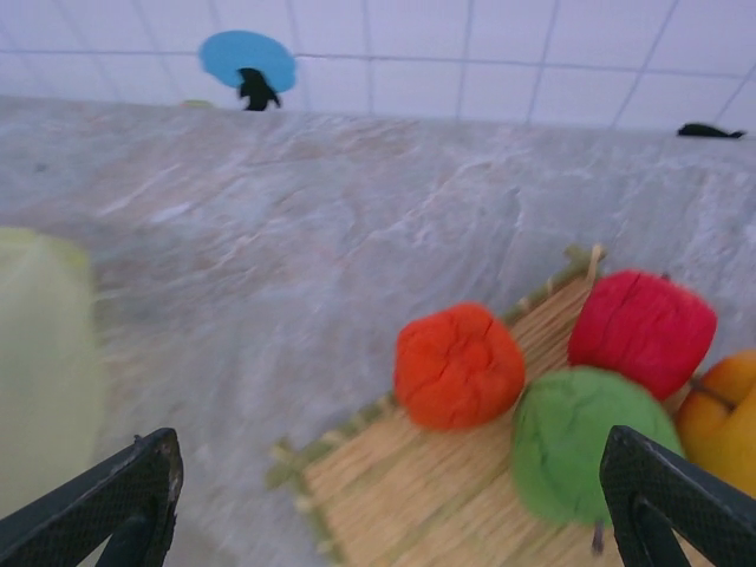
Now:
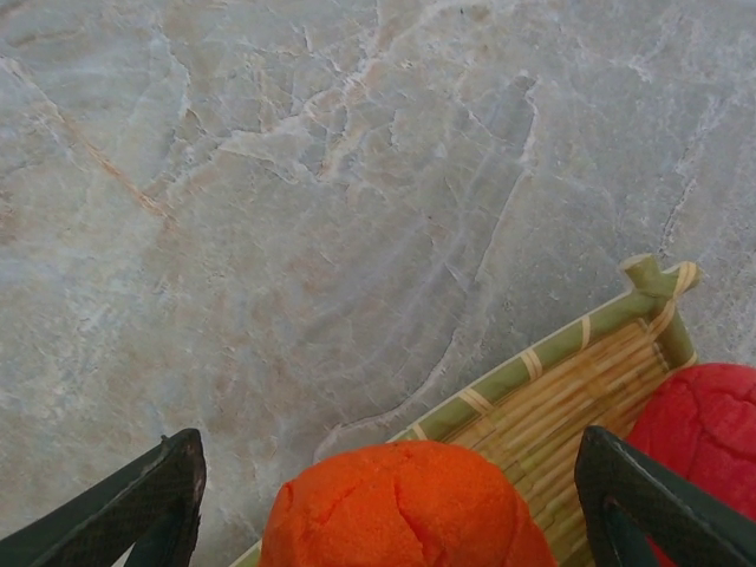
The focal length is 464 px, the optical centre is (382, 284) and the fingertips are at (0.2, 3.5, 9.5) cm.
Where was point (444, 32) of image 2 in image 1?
[469, 176]
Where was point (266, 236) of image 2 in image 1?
[390, 270]
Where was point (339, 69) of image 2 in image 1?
[419, 199]
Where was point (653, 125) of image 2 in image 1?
[595, 198]
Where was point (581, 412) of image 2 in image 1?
[559, 330]
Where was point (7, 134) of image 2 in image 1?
[282, 244]
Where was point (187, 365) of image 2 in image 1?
[357, 324]
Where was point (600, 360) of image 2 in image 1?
[563, 301]
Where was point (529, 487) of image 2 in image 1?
[535, 370]
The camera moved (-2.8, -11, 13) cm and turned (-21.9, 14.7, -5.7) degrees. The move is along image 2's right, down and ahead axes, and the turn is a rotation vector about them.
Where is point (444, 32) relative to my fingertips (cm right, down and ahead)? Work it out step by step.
In image 1: (469, 176)
Lens distortion: small
Corrected for the turn = (469, 176) rotated by (21.9, -14.7, 5.7) degrees = (374, -31)
Disparity in x = 374 - 444 = -70 px
Pixels from centre = 374 - 382 = -8 px
Depth = (focal length · move right - pixels from centre · move ahead) / disparity = (464 · (-2.8) - (-8) · 13) / (-70) = (-1299.2 - (-104)) / (-70) = -1195.2 / (-70) = 17.1 cm
Right of the camera = (x - centre x) · depth / focal length = (444 - 382) · 17.1 / 464 = 2.3 cm
Down from the camera = (y - centre y) · depth / focal length = (32 - 284) · 17.1 / 464 = -9.3 cm
From the fingertips = (right, down, depth) - fingertips = (2.3, -9.3, 17.1) - (0.2, 3.5, 9.5) = (2.1, -12.8, 7.6) cm
If I closed now, would that point be between the fingertips? no
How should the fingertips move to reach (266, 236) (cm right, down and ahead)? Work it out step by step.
In image 1: (390, 270)
Lens distortion: small
Corrected for the turn = (390, 270) rotated by (21.9, -14.7, 5.7) degrees = (274, 71)
Disparity in y = 71 - 236 = -165 px
Pixels from centre = 71 - 284 = -213 px
Depth = (focal length · move down - pixels from centre · move ahead) / disparity = (464 · (-11) - (-213) · 13) / (-165) = (-5104 - (-2769)) / (-165) = -2335 / (-165) = 14.2 cm
Right of the camera = (x - centre x) · depth / focal length = (266 - 382) · 14.2 / 464 = -3.5 cm
Down from the camera = (y - centre y) · depth / focal length = (236 - 284) · 14.2 / 464 = -1.5 cm
From the fingertips = (right, down, depth) - fingertips = (-3.5, -1.5, 14.2) - (0.2, 3.5, 9.5) = (-3.7, -5.0, 4.7) cm
If I closed now, would that point be between the fingertips? no
